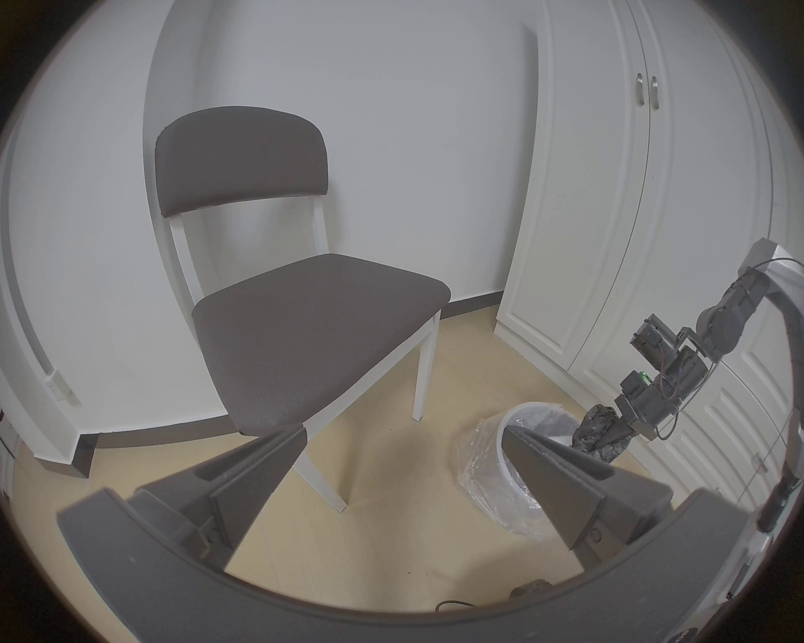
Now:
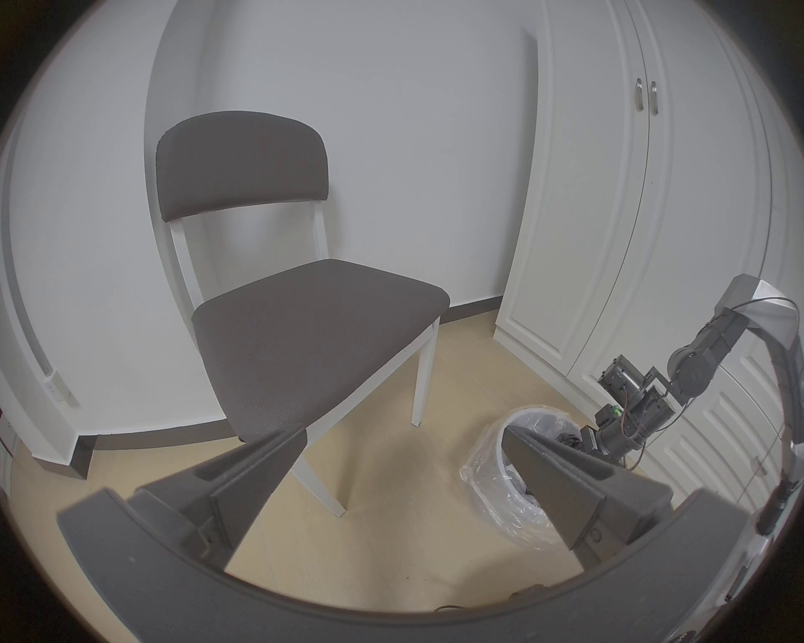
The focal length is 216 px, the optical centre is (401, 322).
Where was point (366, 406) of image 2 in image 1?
[367, 401]
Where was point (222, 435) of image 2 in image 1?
[223, 431]
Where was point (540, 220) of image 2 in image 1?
[541, 214]
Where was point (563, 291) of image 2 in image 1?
[564, 286]
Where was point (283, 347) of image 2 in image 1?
[283, 341]
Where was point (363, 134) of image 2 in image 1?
[362, 128]
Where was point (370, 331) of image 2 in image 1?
[371, 325]
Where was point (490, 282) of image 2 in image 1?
[491, 278]
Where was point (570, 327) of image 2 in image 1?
[570, 321]
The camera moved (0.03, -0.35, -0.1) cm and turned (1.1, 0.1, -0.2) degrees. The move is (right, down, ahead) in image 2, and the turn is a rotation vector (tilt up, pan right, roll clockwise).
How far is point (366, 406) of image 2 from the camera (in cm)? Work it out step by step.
Match in image 1: (367, 401)
Lens distortion: small
Corrected for the turn = (367, 401) rotated by (-1.1, -0.1, 0.2) degrees = (366, 406)
Shift in x = 366 - 366 = 0 px, too small to triangulate
Depth by eye ≈ 68.0 cm
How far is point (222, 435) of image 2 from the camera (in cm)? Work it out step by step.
Match in image 1: (223, 431)
Lens distortion: too large to triangulate
Depth by eye ≈ 49.1 cm
